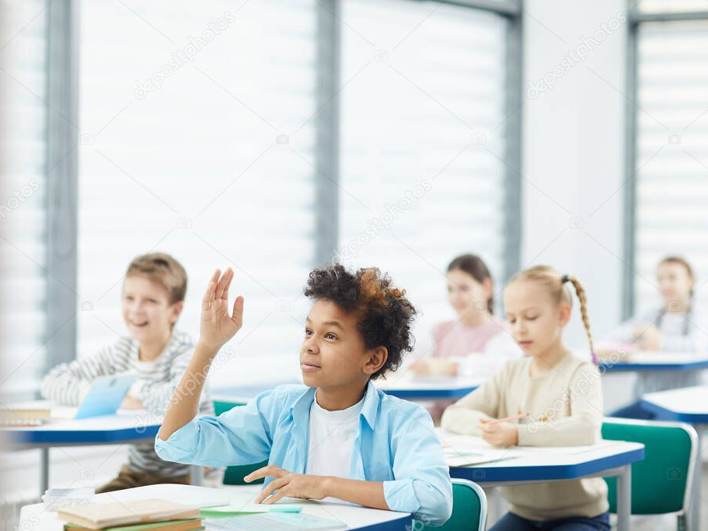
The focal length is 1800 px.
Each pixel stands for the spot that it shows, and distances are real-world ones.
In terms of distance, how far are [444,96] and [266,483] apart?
25.2 feet

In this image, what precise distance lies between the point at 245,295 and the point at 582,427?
4.72 metres

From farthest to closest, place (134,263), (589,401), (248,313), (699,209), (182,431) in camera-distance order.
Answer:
1. (699,209)
2. (248,313)
3. (134,263)
4. (589,401)
5. (182,431)

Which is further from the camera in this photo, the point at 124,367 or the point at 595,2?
the point at 595,2

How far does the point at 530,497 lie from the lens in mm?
4789

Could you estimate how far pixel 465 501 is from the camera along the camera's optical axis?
358 cm

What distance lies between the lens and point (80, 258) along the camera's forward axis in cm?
815

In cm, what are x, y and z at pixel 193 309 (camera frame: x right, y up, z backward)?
(-79, -22, -885)

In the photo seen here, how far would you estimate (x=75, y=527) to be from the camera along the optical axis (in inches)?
108

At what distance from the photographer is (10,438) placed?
115 centimetres

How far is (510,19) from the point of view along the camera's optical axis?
11.8 m

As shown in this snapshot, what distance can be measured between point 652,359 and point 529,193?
2914 millimetres

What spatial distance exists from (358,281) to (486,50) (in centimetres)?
809

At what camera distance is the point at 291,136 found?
964cm

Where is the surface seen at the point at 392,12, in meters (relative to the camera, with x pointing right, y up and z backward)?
(0.23, 1.47, -10.49)

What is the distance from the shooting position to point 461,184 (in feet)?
36.9

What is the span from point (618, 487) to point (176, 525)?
2.01m

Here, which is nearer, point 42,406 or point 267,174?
point 42,406

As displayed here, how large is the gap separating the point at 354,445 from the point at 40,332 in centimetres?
461

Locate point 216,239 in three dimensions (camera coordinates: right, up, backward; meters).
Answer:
(-0.68, 0.13, -8.93)

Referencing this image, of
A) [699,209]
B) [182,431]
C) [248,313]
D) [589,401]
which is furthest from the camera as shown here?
[699,209]

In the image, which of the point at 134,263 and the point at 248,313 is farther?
the point at 248,313

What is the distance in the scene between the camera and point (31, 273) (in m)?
7.88
